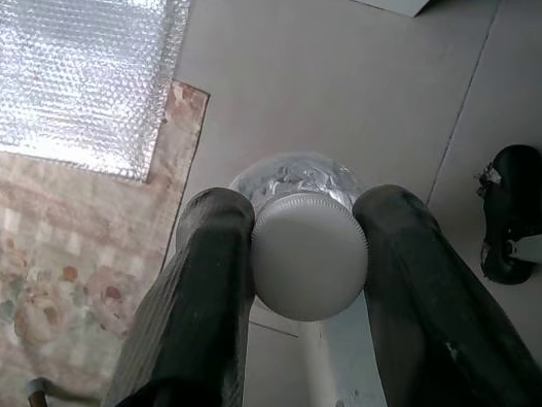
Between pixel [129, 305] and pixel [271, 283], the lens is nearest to pixel [271, 283].
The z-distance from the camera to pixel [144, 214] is 645 millimeters.
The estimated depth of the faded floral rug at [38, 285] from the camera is 678 millimeters.
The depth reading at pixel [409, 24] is 575 millimeters.
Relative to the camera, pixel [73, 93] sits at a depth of 608 millimeters.
